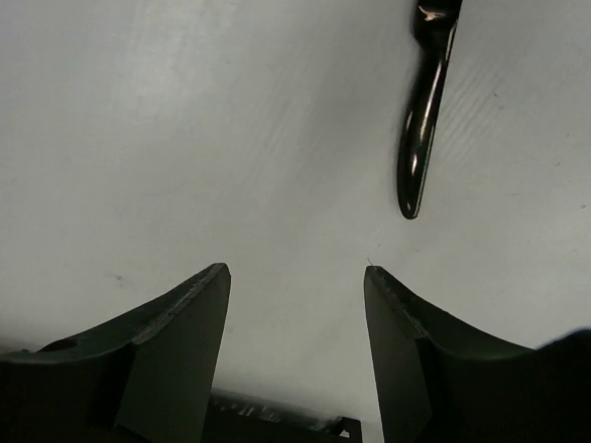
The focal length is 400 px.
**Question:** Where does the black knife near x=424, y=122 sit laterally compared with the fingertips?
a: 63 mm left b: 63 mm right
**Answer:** b

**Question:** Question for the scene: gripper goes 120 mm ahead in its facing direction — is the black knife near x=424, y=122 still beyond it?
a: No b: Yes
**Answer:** a

